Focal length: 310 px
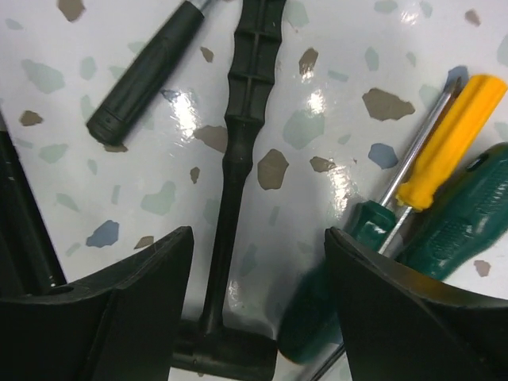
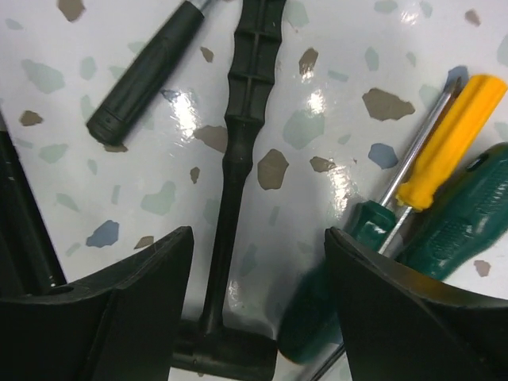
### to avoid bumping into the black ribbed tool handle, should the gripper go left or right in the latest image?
right

